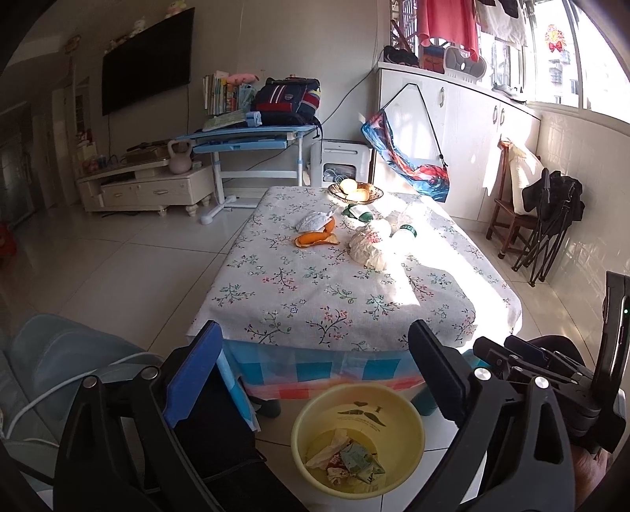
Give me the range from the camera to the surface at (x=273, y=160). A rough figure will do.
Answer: About 157 cm
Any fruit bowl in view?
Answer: Yes
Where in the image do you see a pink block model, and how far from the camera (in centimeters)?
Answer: This image doesn't seem to have a pink block model in it.
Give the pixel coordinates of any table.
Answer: (x=307, y=299)
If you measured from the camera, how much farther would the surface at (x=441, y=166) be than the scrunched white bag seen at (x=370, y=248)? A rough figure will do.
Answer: About 86 cm
